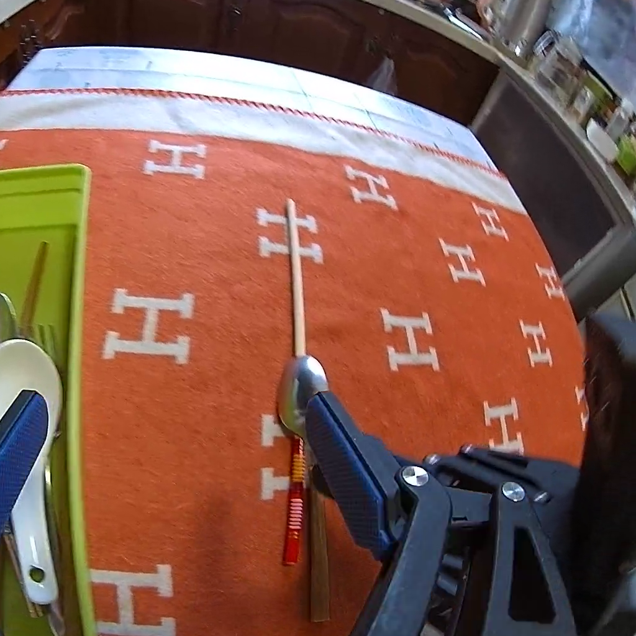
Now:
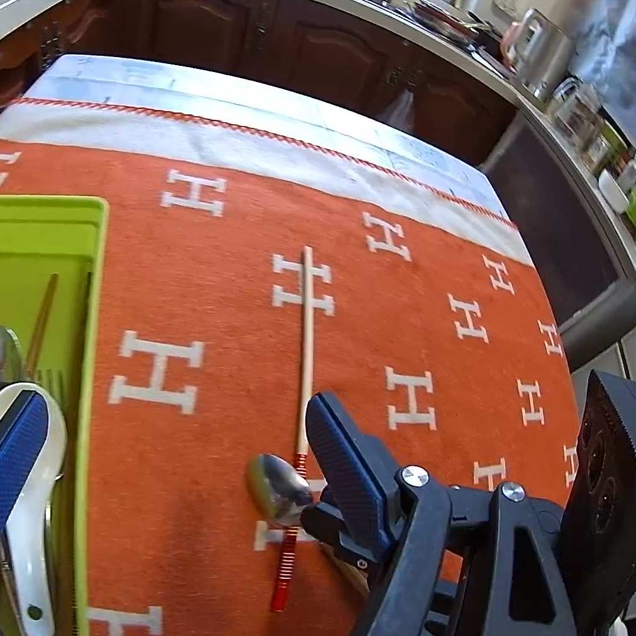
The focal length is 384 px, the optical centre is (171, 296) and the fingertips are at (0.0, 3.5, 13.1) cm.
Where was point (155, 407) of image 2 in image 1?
[149, 358]
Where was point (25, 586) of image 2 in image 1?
[27, 548]
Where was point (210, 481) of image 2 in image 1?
[210, 429]
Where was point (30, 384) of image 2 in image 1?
[23, 340]
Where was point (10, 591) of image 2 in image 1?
[12, 552]
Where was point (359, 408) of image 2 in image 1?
[357, 350]
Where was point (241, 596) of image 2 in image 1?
[252, 549]
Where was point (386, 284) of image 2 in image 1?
[374, 231]
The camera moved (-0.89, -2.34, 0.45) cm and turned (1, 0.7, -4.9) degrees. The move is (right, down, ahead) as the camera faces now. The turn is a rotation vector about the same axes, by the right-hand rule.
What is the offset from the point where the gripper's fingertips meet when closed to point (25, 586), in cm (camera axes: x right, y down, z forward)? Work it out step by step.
Match in image 1: (27, 548)
Lens distortion: too large to triangulate
Estimated depth ≈ 12.6 cm
Right of the camera ≈ -6.5 cm
Down from the camera ≈ 13.0 cm
Offset = (right, down, depth) - fingertips = (-6.5, 13.0, 12.6) - (0.0, 3.5, 13.1) = (-6.5, 9.5, -0.5) cm
Between the fingers? no
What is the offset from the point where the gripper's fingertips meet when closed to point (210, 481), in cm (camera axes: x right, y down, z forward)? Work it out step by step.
Match in image 1: (210, 429)
Lens distortion: too large to triangulate
Estimated depth ≈ 18.1 cm
Right of the camera ≈ 2.0 cm
Down from the camera ≈ 9.5 cm
Offset = (right, down, depth) - fingertips = (2.0, 9.5, 18.1) - (0.0, 3.5, 13.1) = (2.0, 6.0, 5.0) cm
Between the fingers? no
